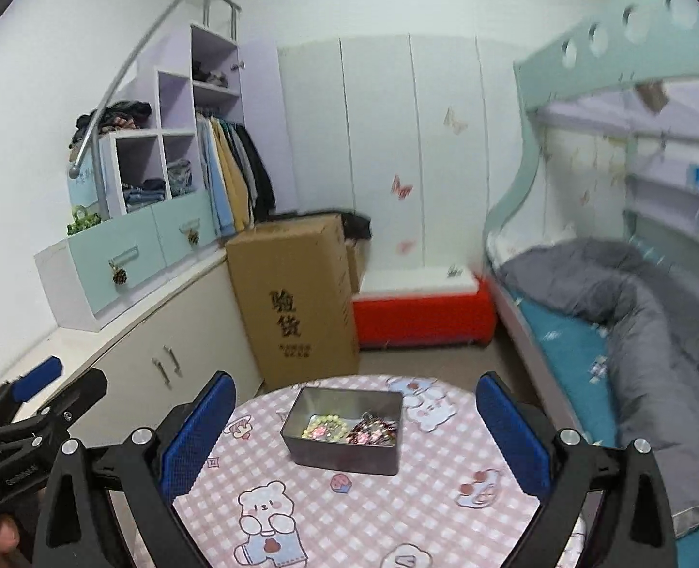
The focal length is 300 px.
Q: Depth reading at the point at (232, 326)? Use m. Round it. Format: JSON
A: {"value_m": 1.2}
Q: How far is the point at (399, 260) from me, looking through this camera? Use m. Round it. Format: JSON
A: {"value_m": 1.8}
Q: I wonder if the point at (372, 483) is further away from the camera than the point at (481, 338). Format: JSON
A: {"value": false}
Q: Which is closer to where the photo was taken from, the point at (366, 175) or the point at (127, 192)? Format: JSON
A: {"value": "point at (127, 192)"}
